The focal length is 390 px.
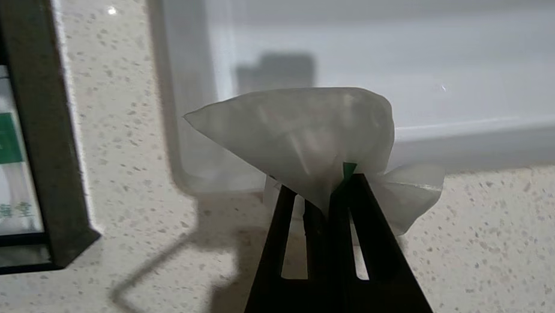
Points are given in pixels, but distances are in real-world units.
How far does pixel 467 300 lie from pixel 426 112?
0.128m

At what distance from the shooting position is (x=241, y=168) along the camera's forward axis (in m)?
0.242

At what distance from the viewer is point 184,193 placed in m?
0.243

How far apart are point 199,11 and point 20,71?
0.480ft

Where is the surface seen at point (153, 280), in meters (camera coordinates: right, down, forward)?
(-0.080, 0.080, 0.249)

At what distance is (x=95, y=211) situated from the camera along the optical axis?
245 mm

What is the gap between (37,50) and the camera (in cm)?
21.5

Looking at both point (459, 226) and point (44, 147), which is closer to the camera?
point (44, 147)

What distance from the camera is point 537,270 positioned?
0.791 ft

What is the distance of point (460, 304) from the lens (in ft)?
0.799

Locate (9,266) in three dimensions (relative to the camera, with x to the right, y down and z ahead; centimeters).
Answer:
(-14.1, 5.8, 20.5)

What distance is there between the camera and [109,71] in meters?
0.235

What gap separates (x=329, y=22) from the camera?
0.257 m

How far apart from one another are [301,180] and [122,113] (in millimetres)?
156

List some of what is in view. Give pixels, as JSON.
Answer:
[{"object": "small translucent sachet", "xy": [300, 131]}]

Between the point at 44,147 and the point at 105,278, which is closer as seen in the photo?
the point at 44,147

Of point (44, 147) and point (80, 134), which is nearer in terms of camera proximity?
point (44, 147)

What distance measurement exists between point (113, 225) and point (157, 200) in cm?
3.3
